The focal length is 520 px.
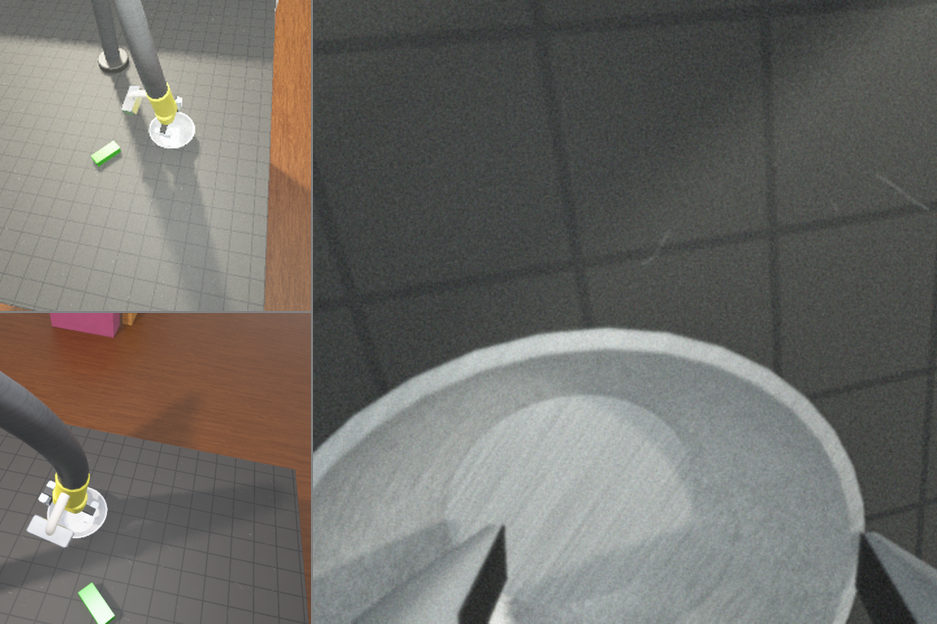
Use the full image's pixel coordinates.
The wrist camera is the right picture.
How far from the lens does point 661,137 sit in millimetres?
105

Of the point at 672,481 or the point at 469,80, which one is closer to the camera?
the point at 469,80

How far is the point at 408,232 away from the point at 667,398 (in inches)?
2.44

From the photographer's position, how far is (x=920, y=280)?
126mm

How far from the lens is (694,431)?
0.391 ft

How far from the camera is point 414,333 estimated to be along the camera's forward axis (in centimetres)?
10.9

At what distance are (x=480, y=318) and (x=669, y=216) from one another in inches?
1.76

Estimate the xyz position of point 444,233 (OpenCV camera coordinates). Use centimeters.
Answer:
(-3.5, -1.5, 10.4)

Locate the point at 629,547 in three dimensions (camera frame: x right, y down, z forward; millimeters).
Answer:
(1, 58, 130)

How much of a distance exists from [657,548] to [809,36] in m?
0.122

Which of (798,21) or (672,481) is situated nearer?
(798,21)

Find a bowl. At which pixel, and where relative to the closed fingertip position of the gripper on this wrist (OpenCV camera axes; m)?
(576, 492), offset (-0.022, -0.006, 0.019)

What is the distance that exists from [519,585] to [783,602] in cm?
6.2

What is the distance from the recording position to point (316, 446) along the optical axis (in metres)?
0.112

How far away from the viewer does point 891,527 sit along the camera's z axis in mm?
150

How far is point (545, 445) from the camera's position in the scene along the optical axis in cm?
11.7

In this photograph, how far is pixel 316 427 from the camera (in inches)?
4.37
